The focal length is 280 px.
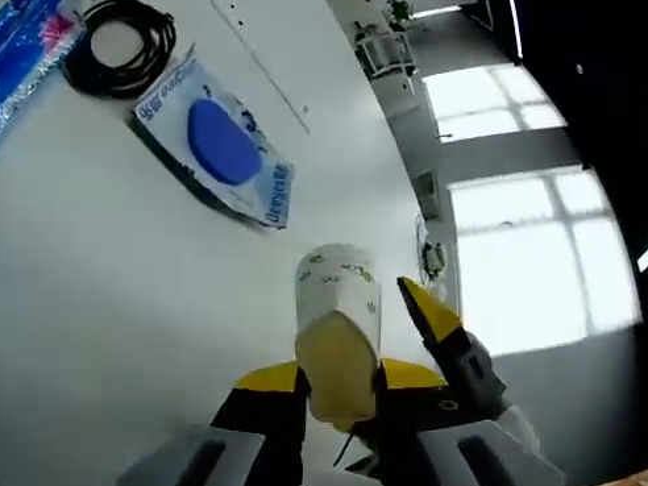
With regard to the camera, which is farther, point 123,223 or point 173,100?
point 173,100

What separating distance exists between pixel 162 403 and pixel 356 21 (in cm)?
331.3

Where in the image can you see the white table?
[69, 269]

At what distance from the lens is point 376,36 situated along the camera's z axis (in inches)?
94.13

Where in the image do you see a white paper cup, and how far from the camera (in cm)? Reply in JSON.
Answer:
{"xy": [336, 322], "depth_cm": 9.8}

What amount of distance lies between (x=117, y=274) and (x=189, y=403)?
0.414ft

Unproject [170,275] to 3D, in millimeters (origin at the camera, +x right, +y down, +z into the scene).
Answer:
(-130, 28, 210)

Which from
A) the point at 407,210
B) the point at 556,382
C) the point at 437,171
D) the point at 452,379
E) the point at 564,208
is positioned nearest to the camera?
the point at 452,379

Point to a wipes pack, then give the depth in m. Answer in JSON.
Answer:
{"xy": [212, 152], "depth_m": 0.249}

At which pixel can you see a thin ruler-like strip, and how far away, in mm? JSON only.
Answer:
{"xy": [260, 65], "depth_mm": 346}

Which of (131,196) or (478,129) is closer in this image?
(131,196)

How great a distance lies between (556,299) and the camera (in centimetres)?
168.6

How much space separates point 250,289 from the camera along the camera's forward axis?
11.65 inches

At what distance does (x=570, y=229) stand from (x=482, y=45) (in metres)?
3.95

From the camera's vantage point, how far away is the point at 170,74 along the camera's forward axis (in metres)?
0.19

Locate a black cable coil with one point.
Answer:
[117, 45]

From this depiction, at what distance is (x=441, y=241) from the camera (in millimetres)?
2452

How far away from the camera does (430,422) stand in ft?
0.21

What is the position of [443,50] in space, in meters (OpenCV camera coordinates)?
(2.143, -3.568, 3.893)

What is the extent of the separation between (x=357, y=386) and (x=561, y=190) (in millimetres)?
3094

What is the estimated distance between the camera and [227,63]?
285 mm

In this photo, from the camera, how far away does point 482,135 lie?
110.07 inches
